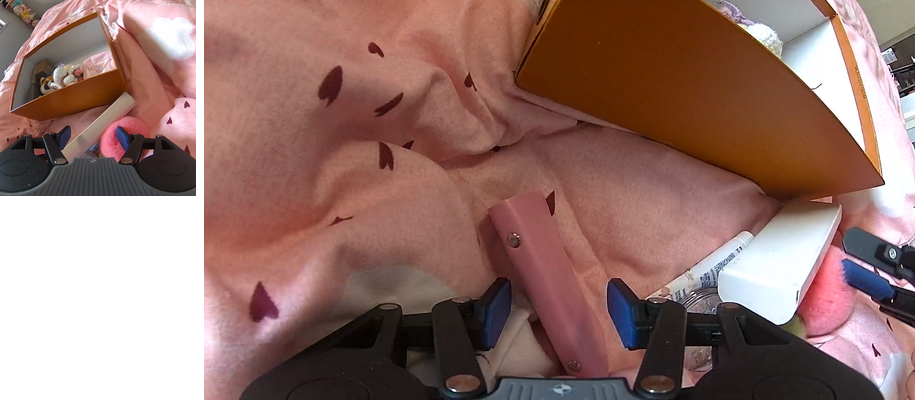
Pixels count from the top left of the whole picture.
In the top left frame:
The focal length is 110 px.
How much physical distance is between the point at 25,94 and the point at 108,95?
269 mm

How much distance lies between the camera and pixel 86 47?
0.350m

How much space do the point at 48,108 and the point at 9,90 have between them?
0.290 meters

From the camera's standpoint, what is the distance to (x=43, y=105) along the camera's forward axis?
0.221m

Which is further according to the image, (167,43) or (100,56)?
(100,56)

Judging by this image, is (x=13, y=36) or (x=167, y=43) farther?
(x=13, y=36)

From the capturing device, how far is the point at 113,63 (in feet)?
0.812

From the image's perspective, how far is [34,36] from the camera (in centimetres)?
64.1

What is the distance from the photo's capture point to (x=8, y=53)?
4.028 feet

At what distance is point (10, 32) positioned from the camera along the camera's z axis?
4.020ft

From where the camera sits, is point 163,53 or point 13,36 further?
point 13,36

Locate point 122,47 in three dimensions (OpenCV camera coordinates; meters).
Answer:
(0.065, -0.131, 0.271)

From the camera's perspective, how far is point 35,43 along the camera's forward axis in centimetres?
58.5

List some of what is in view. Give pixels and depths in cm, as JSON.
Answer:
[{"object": "long white case", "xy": [100, 120], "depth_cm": 18.0}, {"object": "brown carton", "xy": [41, 68], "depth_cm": 33.0}, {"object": "folded pink cloth", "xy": [98, 65], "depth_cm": 26.9}, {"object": "orange box", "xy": [71, 99], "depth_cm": 21.3}, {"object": "fluffy pink pom-pom", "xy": [110, 140], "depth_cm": 15.7}]

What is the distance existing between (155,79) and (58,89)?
19.1 centimetres

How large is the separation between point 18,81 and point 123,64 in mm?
314

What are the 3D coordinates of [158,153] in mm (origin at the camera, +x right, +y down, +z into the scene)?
(38, 34, 57)

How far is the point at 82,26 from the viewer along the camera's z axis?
0.906ft
